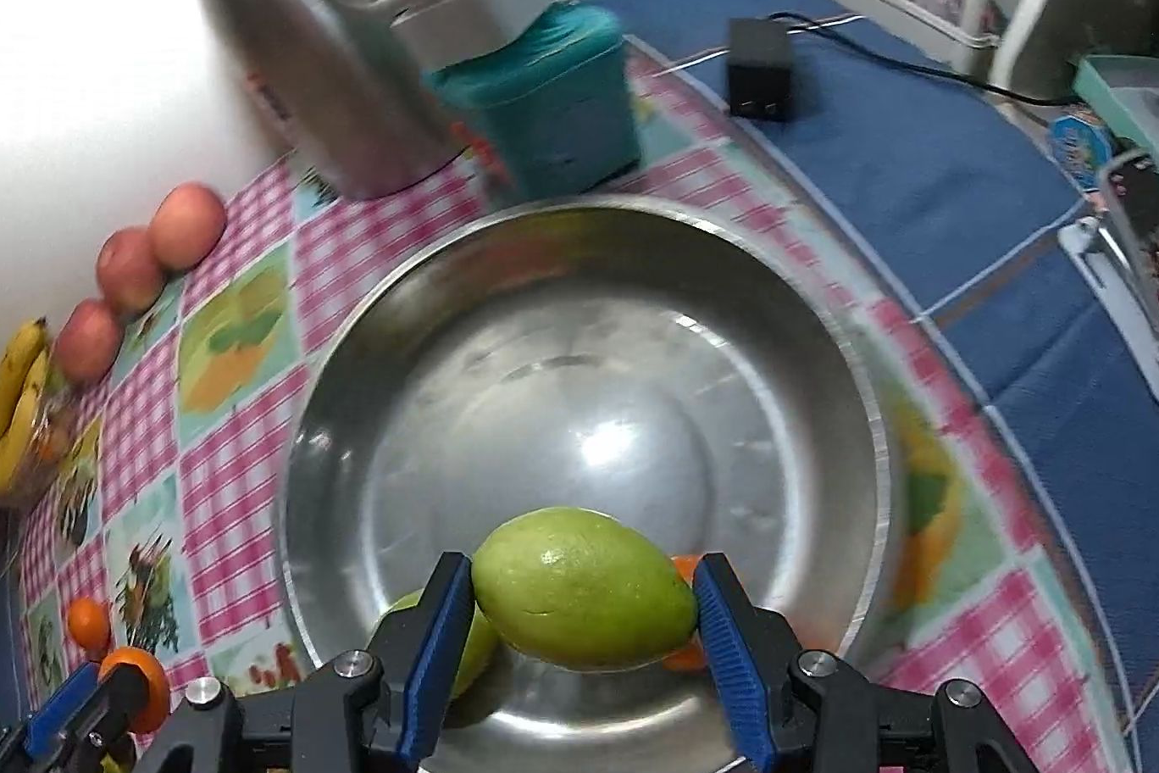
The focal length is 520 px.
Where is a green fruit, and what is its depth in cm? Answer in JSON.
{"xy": [585, 599], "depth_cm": 10.4}
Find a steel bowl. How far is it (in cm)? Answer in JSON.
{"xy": [581, 273], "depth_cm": 21.7}
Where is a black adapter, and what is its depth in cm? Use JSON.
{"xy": [760, 69], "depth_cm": 21.0}
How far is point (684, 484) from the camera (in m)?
0.187
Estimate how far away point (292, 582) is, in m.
0.178
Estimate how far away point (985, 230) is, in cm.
18.8
